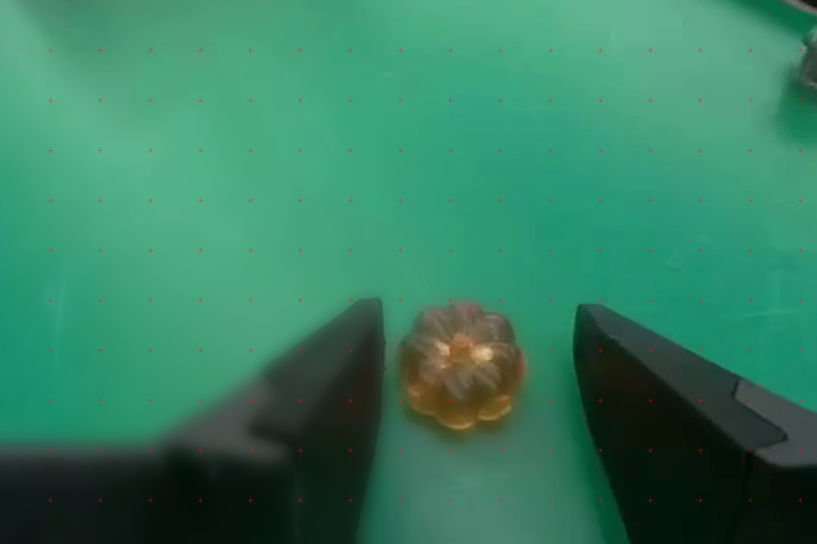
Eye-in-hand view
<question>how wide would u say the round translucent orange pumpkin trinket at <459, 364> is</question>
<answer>23 millimetres</answer>
